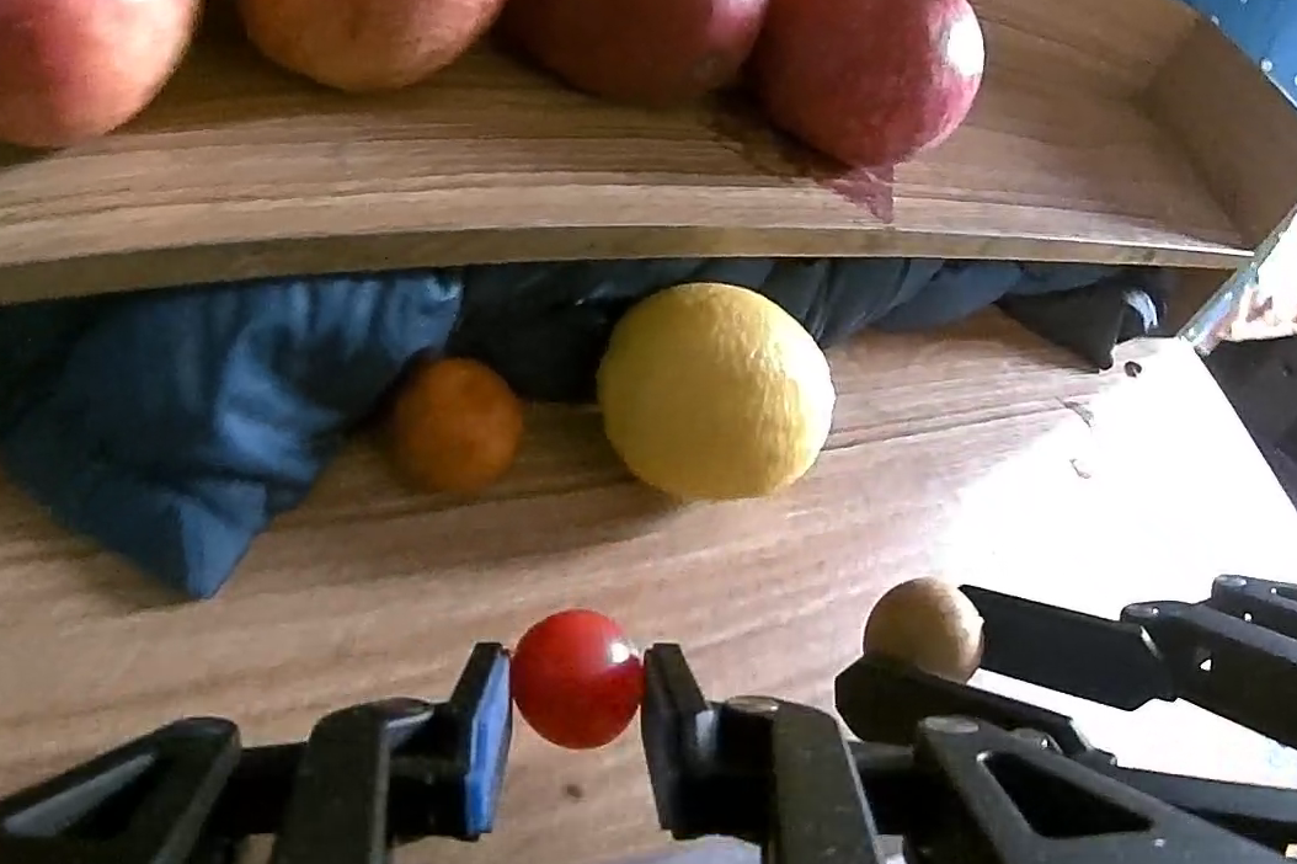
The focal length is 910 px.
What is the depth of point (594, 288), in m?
0.223
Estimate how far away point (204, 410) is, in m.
0.183
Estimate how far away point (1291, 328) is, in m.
1.500
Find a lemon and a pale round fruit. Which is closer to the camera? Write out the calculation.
Lemon: pixel (714, 389), depth ≈ 21.6 cm
Pale round fruit: pixel (925, 623), depth ≈ 17.5 cm
Compare the depths: 17.5 < 21.6
Answer: pale round fruit
